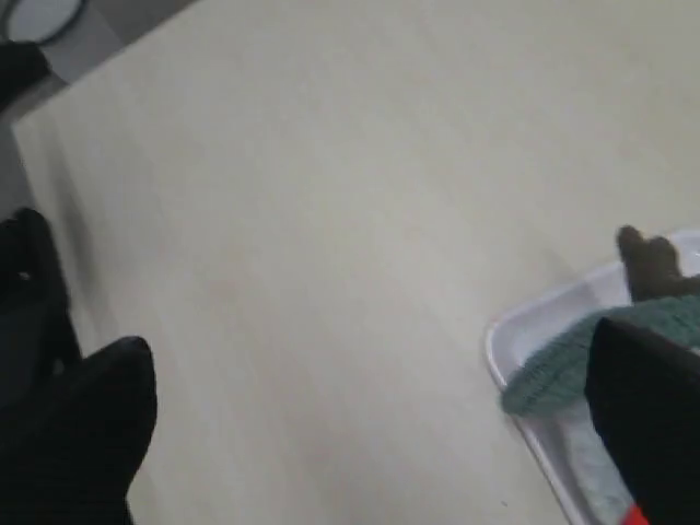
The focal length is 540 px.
Compute the depth of pixel (186, 321) in camera coordinates. Reply in plain English.
It's 47.6 cm away.
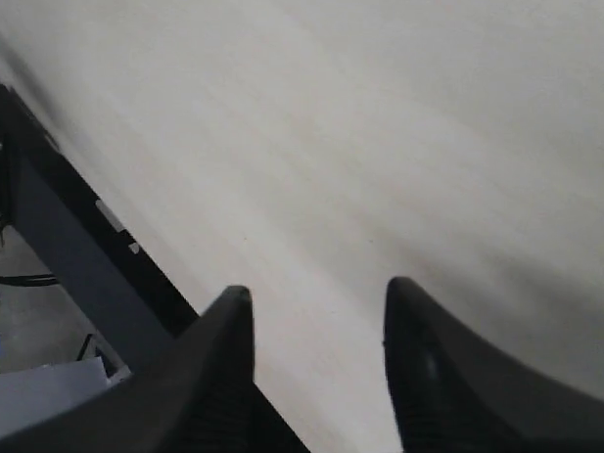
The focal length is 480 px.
Compute the depth of pixel (510, 250) in camera coordinates. Reply in plain English.
It's 15.4 cm away.
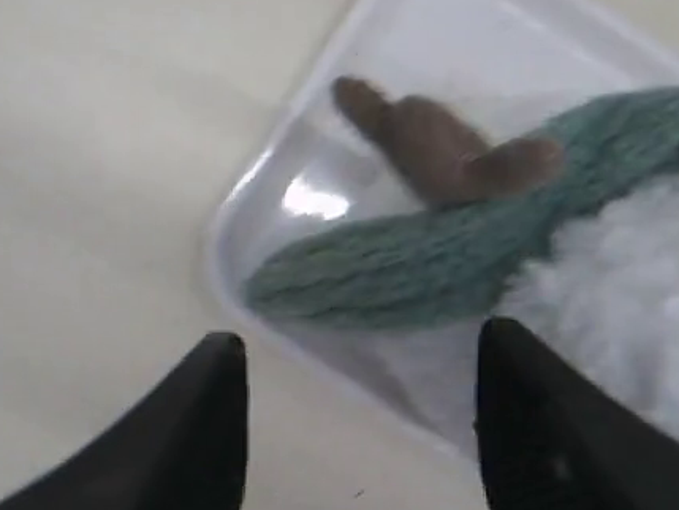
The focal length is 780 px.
Compute the depth of pixel (198, 360) in camera coordinates. Reply in plain English.
It's 10.6 cm away.
